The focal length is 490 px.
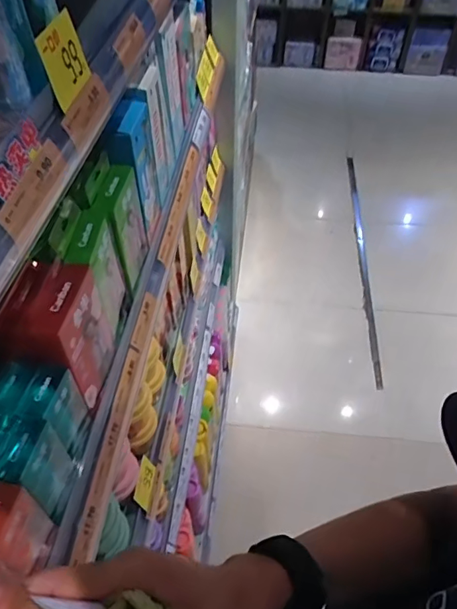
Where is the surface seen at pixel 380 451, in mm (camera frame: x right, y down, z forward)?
(526, 510, 1686)

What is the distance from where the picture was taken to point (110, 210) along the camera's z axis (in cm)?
53.3

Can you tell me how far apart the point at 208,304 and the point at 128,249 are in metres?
0.875

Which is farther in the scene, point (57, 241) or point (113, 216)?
point (113, 216)

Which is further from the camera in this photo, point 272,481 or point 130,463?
point 272,481

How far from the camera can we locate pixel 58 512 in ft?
1.427

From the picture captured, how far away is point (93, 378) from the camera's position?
19.49 inches

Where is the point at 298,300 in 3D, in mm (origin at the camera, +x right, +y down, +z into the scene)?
(295, -15, 2067)

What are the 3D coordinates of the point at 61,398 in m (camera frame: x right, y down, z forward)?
(-0.149, 0.084, 0.433)

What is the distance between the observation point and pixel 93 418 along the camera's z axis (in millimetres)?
503

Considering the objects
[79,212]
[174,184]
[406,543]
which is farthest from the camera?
[174,184]

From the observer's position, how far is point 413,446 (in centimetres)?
166.7

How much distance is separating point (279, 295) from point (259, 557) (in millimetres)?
1746

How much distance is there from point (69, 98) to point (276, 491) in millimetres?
1599

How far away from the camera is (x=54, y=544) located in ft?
1.390

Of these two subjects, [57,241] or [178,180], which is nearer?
[57,241]

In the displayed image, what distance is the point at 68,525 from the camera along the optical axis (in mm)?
440

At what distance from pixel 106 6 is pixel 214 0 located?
0.728m

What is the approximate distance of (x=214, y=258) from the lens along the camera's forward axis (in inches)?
62.17

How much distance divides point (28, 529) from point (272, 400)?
2.211 m

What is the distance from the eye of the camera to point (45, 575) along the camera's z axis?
0.257 m

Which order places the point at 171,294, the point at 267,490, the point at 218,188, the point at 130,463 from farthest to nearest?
the point at 267,490 > the point at 218,188 > the point at 171,294 > the point at 130,463

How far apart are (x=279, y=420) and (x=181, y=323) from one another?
1.688m
